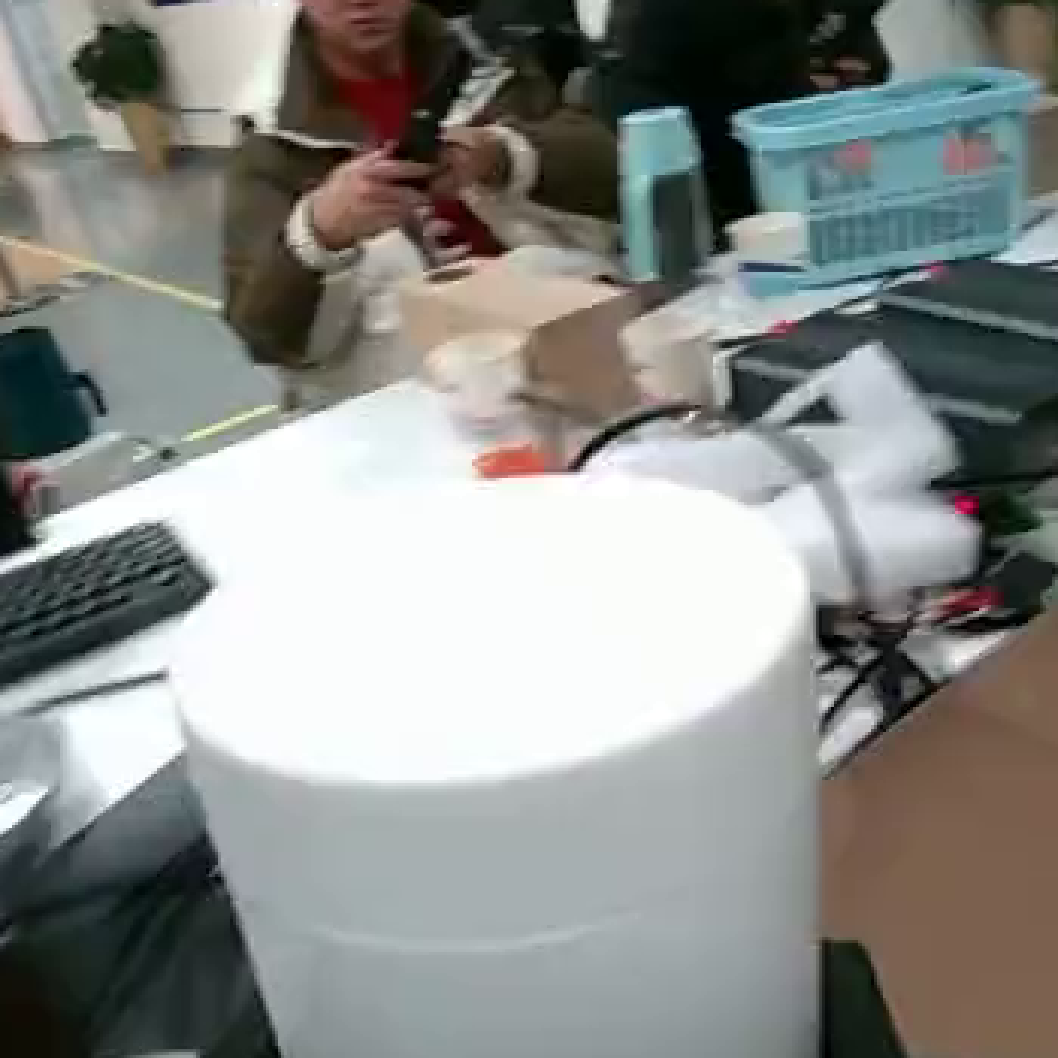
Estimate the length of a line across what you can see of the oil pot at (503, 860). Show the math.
Real span ≈ 5.0 cm
Edges: (231, 893), (817, 893)
Span in pixels = 817 − 231 = 586 px
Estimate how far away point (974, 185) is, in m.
1.13
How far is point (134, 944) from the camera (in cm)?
45.7
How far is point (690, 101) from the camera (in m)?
1.63
